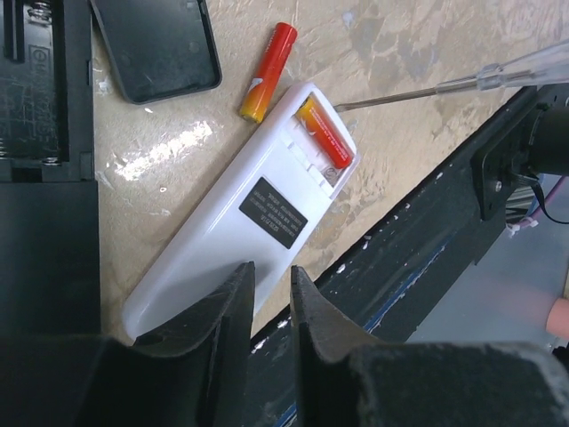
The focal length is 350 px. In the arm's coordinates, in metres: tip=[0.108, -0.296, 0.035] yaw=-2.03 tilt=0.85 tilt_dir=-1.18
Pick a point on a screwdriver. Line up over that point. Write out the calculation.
Screwdriver: pixel (546, 66)
Going straight down, the gripper lands at: (258, 266)
Gap right in the image: about 0.060 m
Gap up in the image: about 0.080 m
Image right, in the arm's axes = (cos(yaw), sin(yaw)) = (cos(-2.03), sin(-2.03)) = (-0.443, -0.896)
Image up, in the arm's axes = (-sin(yaw), cos(yaw)) = (0.896, -0.443)
Move = gap right * image right + gap up * image up = 0.060 * (-0.443, -0.896) + 0.080 * (0.896, -0.443) = (0.045, -0.089) m
Target = tip + move = (0.108, -0.296) + (0.045, -0.089) = (0.153, -0.385) m
Length of the move = sqrt(0.045^2 + (-0.089)^2) = 0.100 m
Lined up to begin with (within 0.02 m)? 0.100 >= 0.02, so no
